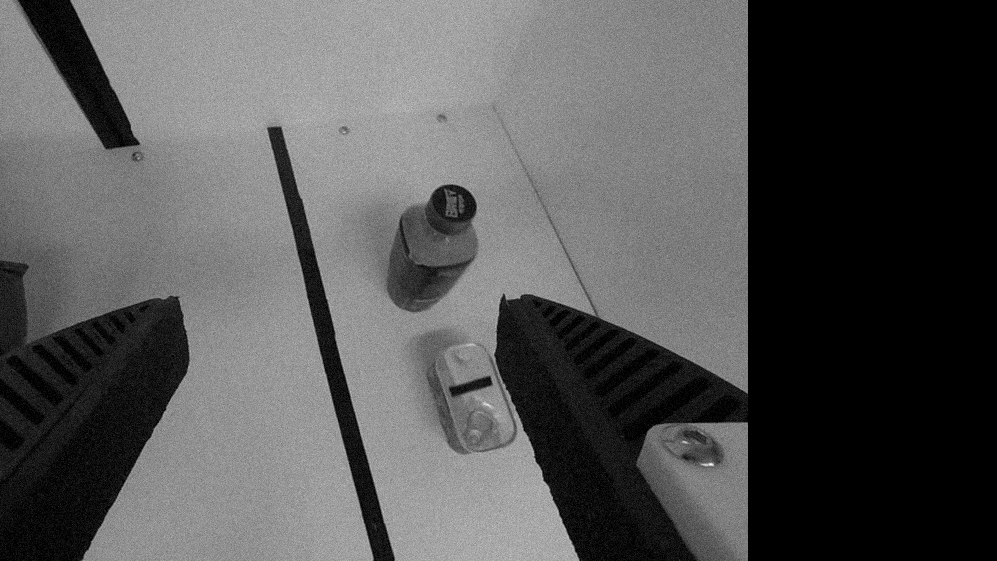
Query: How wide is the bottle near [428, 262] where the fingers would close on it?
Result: roughly 7.3 cm
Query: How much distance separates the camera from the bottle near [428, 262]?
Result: roughly 40.1 cm
